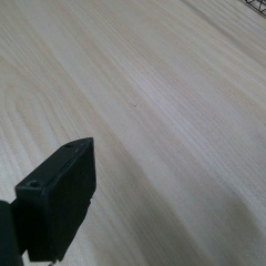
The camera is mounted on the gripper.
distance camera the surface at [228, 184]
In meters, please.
It's about 0.124 m away.
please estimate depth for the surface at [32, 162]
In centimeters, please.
The camera is 14.6 cm from the surface at [32, 162].
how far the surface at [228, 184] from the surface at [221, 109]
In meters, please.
Approximately 0.047 m.
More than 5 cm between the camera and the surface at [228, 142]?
yes
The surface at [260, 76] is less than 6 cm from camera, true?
no
